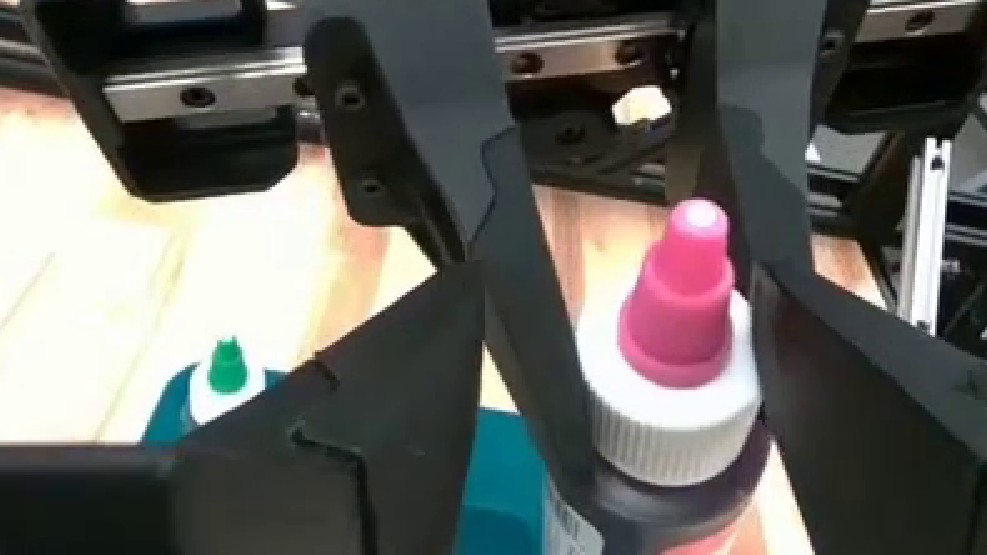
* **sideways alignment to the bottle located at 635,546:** 0.002 meters right.
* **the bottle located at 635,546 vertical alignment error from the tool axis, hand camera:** 0.033 meters down.
